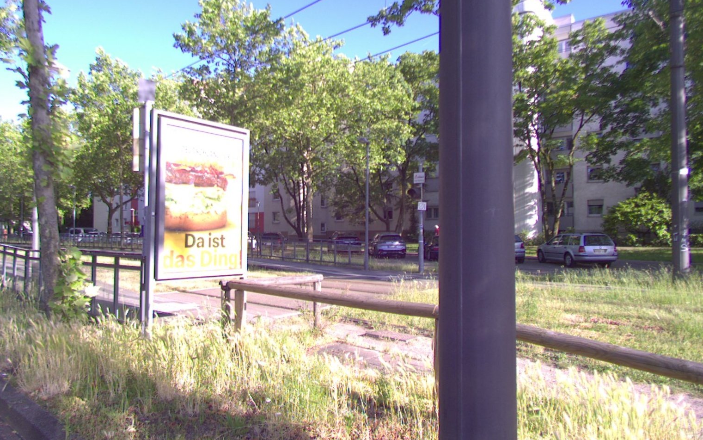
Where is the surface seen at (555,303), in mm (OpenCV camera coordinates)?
(3871, 1556, 9234)

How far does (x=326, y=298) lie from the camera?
9663 mm

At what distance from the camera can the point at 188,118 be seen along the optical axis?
556 centimetres

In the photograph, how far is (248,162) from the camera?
20.4ft

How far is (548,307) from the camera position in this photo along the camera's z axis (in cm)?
802

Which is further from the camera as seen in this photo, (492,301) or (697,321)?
(492,301)

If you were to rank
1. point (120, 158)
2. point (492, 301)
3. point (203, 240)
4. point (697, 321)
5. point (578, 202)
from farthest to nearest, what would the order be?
point (578, 202), point (120, 158), point (492, 301), point (697, 321), point (203, 240)

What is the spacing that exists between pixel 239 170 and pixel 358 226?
149 ft

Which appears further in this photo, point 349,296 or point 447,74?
point 349,296

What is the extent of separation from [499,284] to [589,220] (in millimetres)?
32872

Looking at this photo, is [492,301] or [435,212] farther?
[435,212]

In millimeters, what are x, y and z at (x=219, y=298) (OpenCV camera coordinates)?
(-2781, 1602, 9455)

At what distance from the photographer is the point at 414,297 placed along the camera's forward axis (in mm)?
9065

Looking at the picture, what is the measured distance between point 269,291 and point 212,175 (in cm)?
552

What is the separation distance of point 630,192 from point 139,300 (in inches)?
1572

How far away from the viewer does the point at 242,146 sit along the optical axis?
6126mm

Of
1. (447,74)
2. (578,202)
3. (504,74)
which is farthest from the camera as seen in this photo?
(578,202)

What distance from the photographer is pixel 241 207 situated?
6100 mm

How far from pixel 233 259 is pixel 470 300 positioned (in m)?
4.96

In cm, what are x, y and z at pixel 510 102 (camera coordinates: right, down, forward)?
(64, -46, 195)

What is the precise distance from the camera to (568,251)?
68.6ft

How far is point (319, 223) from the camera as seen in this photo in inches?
2075

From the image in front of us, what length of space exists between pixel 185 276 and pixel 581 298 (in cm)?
807
